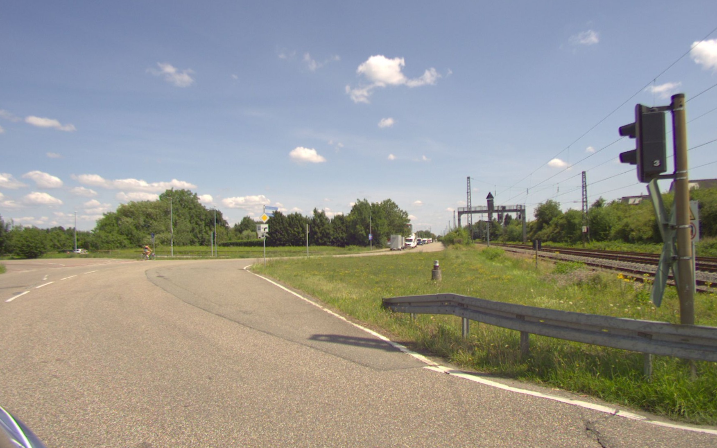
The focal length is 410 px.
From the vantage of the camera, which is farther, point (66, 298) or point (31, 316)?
point (66, 298)

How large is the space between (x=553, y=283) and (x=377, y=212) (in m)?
65.4

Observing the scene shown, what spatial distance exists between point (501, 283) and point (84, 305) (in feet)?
44.8

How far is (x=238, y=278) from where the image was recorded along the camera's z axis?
17.6m

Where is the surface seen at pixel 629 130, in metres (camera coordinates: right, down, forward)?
(2.77, -0.92, 4.29)

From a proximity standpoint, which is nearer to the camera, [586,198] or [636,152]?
[636,152]

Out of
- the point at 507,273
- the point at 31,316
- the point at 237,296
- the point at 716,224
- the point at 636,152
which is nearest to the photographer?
the point at 636,152

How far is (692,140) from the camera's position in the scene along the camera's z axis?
13.6 ft

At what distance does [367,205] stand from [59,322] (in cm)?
7151

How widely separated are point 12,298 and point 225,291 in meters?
6.78

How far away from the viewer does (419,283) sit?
51.5 ft

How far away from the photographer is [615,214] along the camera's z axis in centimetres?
6433

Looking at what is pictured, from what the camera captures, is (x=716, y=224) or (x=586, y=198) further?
(x=586, y=198)

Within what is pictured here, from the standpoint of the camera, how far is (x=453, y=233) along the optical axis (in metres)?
66.9

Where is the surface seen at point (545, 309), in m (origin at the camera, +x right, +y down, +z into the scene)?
(4.01, 1.80, 8.89)

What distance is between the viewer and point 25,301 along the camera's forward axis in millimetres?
11445

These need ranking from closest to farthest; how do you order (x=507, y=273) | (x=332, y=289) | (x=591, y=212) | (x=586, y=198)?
(x=332, y=289)
(x=507, y=273)
(x=586, y=198)
(x=591, y=212)

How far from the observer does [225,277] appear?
18.6m

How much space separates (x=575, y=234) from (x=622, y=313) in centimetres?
7781

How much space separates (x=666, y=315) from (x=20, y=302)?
15.2 metres

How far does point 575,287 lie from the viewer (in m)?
12.7

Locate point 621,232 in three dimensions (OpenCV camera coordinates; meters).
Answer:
(34.86, 1.13, 55.35)

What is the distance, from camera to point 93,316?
8572mm
